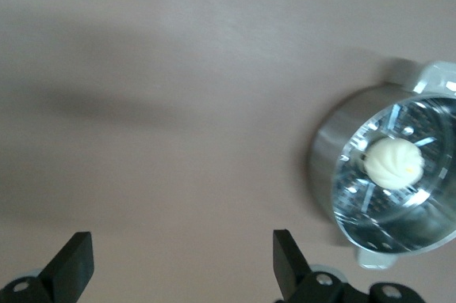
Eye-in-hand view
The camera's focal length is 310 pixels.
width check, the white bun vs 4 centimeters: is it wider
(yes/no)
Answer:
Yes
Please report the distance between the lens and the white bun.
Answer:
Approx. 44.0 centimeters
